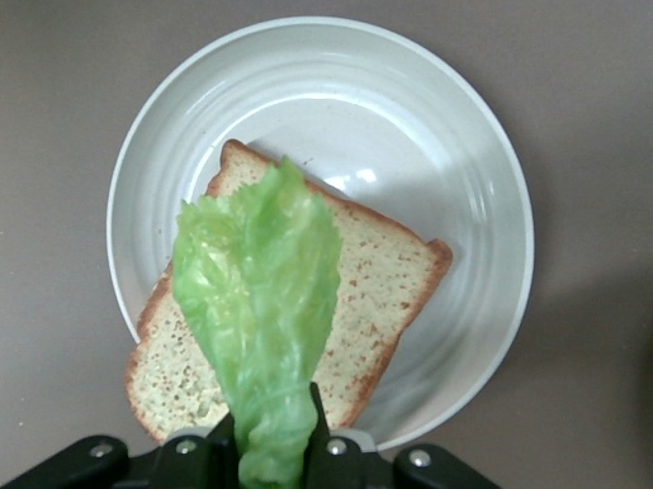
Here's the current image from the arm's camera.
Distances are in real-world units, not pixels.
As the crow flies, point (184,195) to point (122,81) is 7.5 cm.
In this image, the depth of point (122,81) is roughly 26.2 cm.
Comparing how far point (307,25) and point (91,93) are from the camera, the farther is point (91,93).
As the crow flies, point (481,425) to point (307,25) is 19.9 cm.
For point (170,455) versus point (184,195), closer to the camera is point (170,455).
